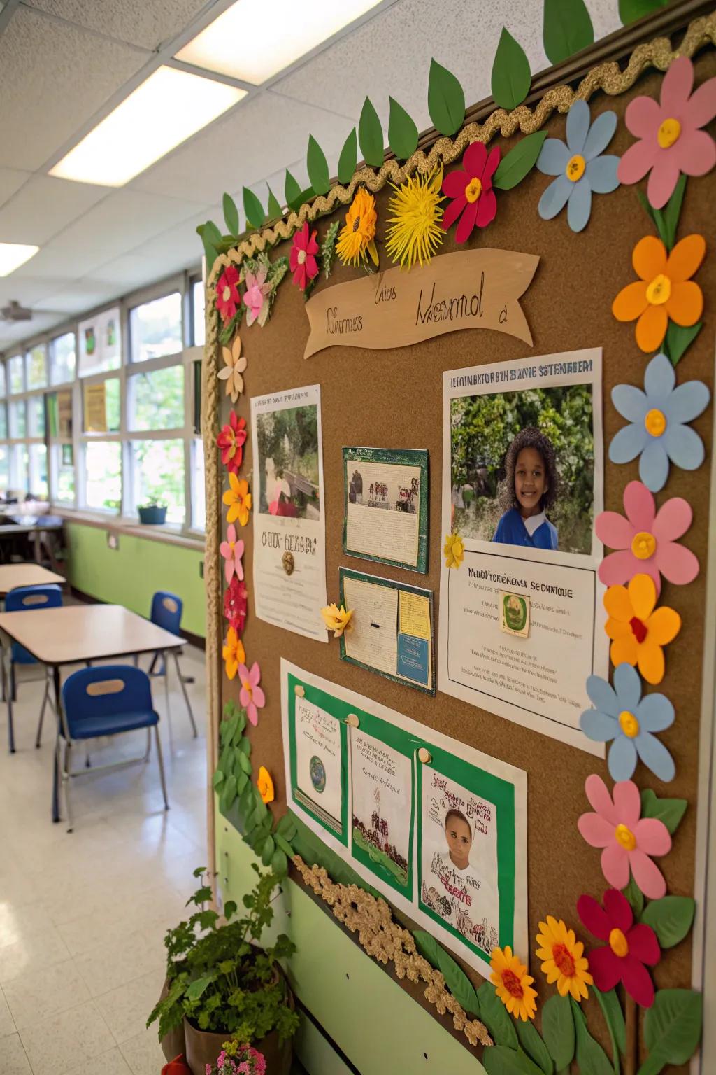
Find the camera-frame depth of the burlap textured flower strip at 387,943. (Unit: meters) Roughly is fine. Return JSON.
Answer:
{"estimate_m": 1.34}
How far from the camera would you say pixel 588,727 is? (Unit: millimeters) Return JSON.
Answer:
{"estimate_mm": 999}
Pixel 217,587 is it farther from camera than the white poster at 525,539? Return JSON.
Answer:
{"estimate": true}
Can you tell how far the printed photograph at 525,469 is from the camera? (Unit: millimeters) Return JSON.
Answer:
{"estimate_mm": 1062}
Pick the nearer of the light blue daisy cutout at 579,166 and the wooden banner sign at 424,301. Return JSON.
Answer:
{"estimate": "light blue daisy cutout"}
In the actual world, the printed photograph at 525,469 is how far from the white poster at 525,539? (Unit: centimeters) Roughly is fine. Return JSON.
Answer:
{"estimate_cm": 8}
